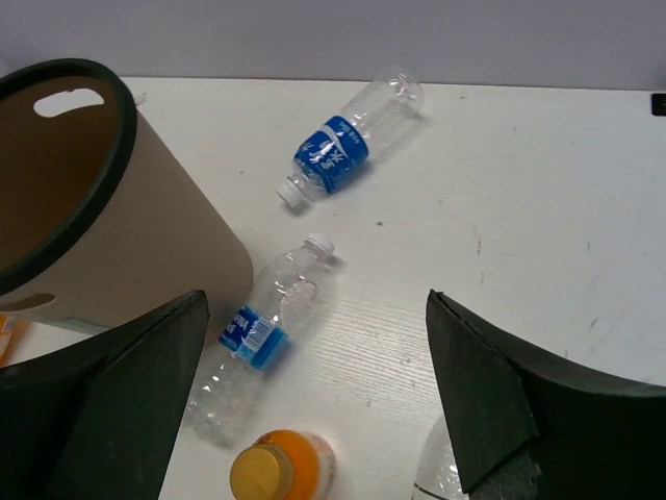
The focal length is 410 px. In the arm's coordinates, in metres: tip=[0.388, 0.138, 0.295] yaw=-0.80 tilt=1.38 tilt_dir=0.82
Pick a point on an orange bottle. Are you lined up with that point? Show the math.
Orange bottle: pixel (289, 464)
Going straight down, the gripper lands at: (392, 406)
Error right in the image ≈ -0.066 m
Error up in the image ≈ -0.051 m
Image right, in the arm's axes = (cos(yaw), sin(yaw)) = (cos(-0.80), sin(-0.80)) = (0.697, -0.717)
Image up, in the arm's axes = (-sin(yaw), cos(yaw)) = (0.717, 0.697)
Move = error right × image right + error up × image up = -0.066 × (0.697, -0.717) + (-0.051) × (0.717, 0.697) = (-0.083, 0.012) m
Target = tip + move = (0.388, 0.138) + (-0.083, 0.012) = (0.305, 0.150) m
Distance to move = √((-0.083)² + 0.012²) = 0.084 m
Lined up (within 0.02 m)? 0.084 ≥ 0.02, so no
